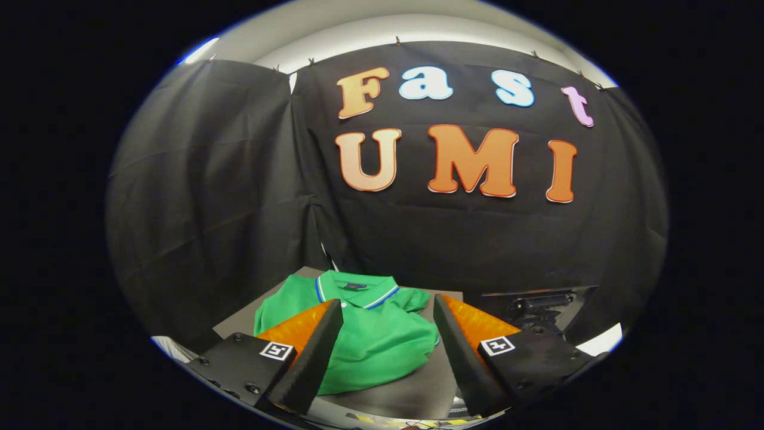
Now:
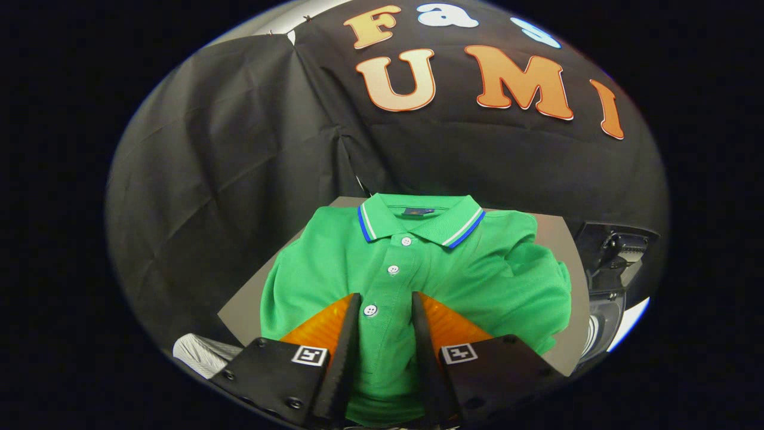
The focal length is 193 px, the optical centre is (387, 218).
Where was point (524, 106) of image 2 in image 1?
[469, 189]
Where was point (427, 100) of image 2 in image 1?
[387, 183]
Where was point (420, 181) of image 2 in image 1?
[373, 251]
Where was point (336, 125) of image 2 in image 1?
[310, 193]
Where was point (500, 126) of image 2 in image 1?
[446, 209]
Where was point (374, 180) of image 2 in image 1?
[336, 247]
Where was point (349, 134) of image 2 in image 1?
[320, 204]
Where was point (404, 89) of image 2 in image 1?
[370, 170]
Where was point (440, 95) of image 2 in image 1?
[399, 179]
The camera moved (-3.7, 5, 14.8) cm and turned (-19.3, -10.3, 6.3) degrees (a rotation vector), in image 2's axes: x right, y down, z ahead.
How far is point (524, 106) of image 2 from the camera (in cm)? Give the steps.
Same point in image 1: (469, 189)
Lens distortion: too large to triangulate
Estimated depth ≈ 42.0 cm
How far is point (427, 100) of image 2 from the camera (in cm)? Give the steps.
Same point in image 1: (387, 183)
Lens distortion: too large to triangulate
Estimated depth ≈ 56.8 cm
